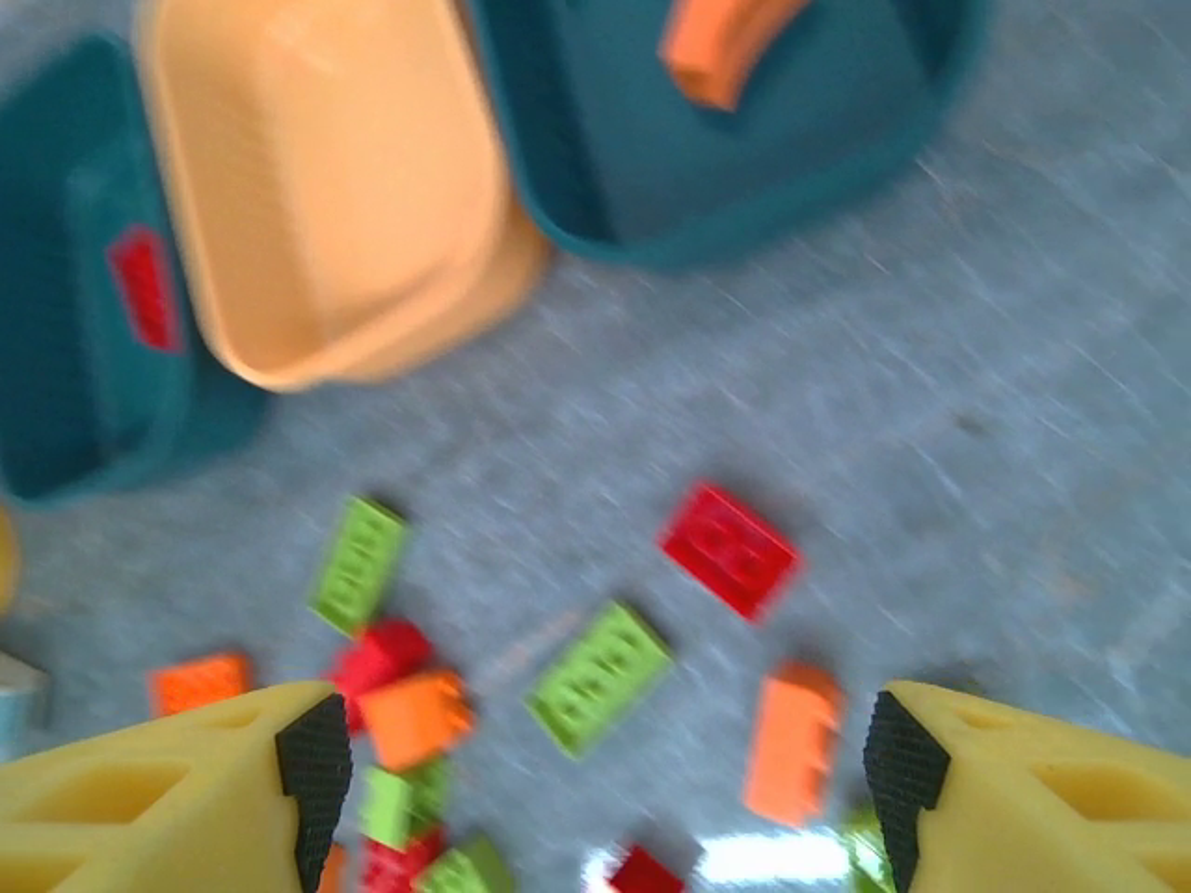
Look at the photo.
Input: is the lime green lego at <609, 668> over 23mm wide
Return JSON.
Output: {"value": true}
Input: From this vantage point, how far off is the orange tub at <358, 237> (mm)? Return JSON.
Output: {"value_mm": 379}
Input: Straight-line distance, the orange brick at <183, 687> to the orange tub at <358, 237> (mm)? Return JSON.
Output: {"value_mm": 265}
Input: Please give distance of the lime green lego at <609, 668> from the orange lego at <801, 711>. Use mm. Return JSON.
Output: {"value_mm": 84}
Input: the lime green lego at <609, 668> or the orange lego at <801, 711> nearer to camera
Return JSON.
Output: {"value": "orange lego"}
